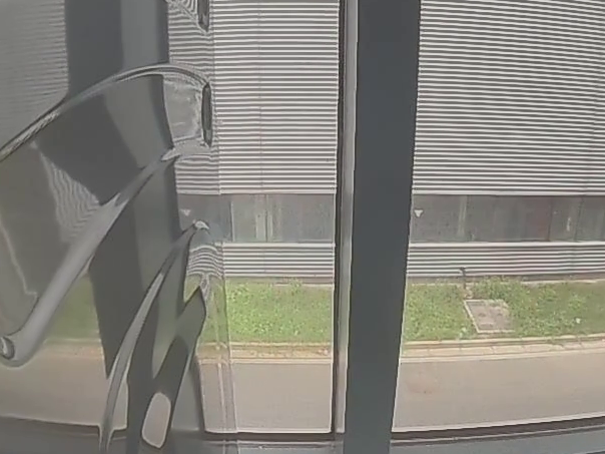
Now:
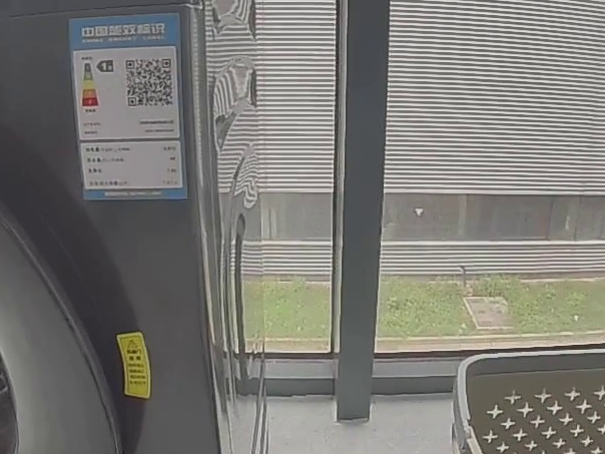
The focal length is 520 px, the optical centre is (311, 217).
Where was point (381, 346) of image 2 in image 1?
[397, 417]
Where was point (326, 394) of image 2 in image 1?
out of view
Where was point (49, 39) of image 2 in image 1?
out of view
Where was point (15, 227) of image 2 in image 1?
out of view
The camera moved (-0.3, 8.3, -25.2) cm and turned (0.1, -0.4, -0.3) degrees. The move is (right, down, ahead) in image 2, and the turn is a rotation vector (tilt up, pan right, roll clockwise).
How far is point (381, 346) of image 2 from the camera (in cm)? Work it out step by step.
Same point in image 1: (397, 417)
Lens distortion: too large to triangulate
Depth by eye ≈ 110.7 cm
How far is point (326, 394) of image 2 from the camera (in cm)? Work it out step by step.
Same point in image 1: out of view, so can't triangulate
Depth by eye ≈ 105.9 cm
